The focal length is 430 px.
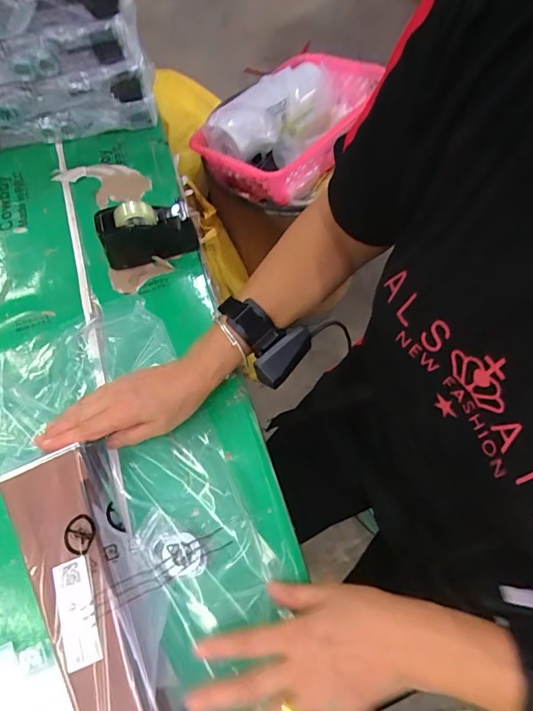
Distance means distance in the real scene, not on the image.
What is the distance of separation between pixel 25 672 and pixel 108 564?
12.5 cm

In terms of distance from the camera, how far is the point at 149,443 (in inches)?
17.85

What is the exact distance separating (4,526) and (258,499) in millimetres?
254

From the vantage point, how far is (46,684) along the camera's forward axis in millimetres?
374

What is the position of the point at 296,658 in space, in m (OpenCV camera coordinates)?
(0.023, 0.228, 0.325)

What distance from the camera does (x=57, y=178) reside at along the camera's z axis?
1.975ft

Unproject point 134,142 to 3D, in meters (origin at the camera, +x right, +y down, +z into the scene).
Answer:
(-0.193, -0.311, 0.632)

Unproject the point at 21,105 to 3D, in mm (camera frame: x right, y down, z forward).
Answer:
(-322, -329, 570)

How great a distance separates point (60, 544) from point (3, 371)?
0.214 meters

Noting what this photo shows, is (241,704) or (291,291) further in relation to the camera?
(291,291)

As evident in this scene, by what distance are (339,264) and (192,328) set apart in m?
0.187

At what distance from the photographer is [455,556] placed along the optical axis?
0.425 meters

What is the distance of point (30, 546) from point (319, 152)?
0.692 meters

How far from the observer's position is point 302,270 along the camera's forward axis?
0.435m

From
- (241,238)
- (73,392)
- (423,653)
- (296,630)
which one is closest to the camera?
(423,653)

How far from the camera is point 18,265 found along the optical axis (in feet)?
1.824

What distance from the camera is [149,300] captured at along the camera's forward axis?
0.524 meters

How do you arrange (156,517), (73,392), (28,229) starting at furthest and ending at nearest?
(28,229), (73,392), (156,517)

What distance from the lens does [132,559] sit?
40.8 centimetres

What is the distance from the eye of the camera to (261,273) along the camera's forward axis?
1.487ft

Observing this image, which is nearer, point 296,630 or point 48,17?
point 296,630

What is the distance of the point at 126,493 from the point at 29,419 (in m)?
0.134

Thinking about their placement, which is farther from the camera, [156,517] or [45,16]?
[45,16]
